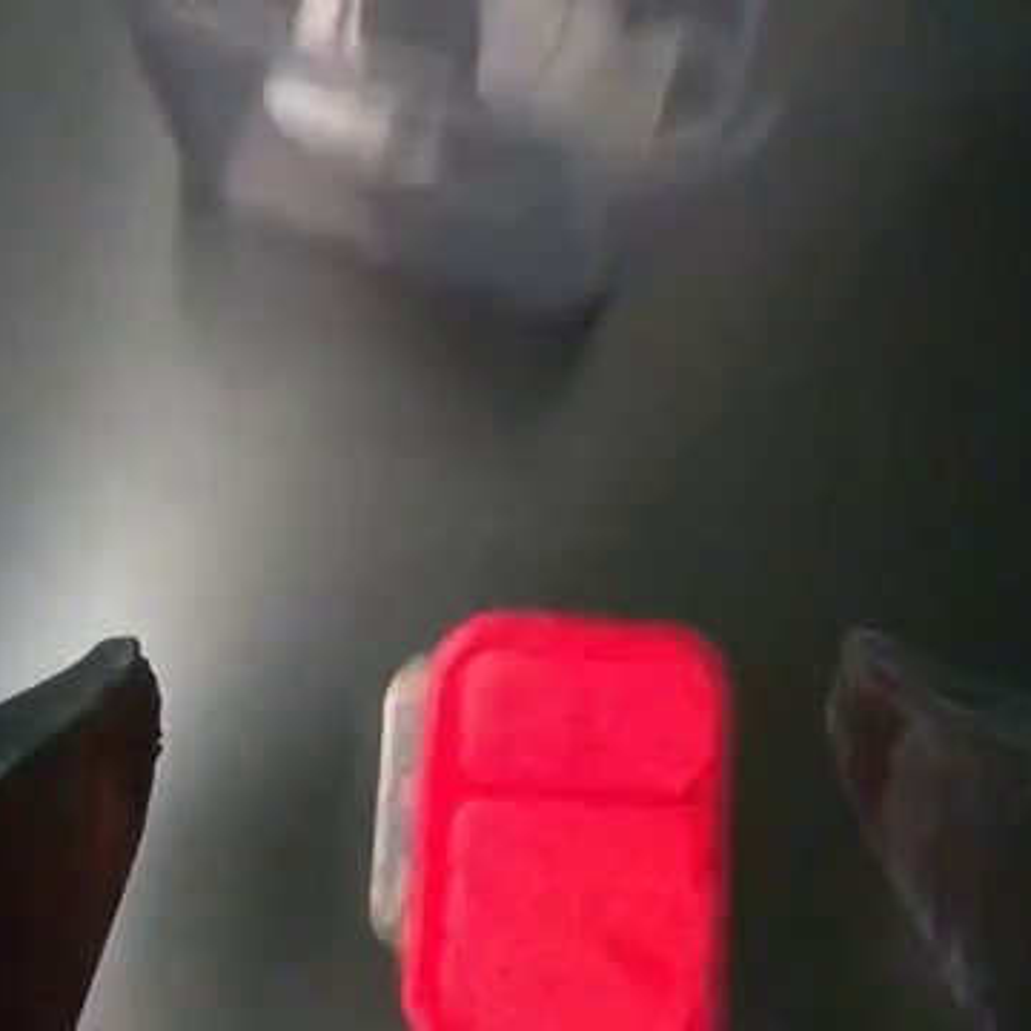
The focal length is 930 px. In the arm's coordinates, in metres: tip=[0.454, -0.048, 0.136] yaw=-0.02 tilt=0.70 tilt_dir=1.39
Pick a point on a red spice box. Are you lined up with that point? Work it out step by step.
Red spice box: at (571, 817)
Where the gripper would land if lowered vertically: (434, 736)
Offset right in the picture ≈ 0.022 m
Offset up in the picture ≈ -0.013 m
Picture right, in the arm's axes = (cos(yaw), sin(yaw)) = (cos(-0.02), sin(-0.02)) = (1.000, -0.020)
Picture up, in the arm's axes = (-sin(yaw), cos(yaw)) = (0.020, 1.000)
Move = offset right * picture right + offset up * picture up = 0.022 * (1.000, -0.020) + (-0.013) * (0.020, 1.000) = (0.022, -0.013) m
Goal = tip + move = (0.454, -0.048) + (0.022, -0.013) = (0.476, -0.061) m
Distance to move = sqrt(0.022^2 + (-0.013)^2) = 0.026 m
Lined up (within 0.02 m)? 0.026 >= 0.02, so no
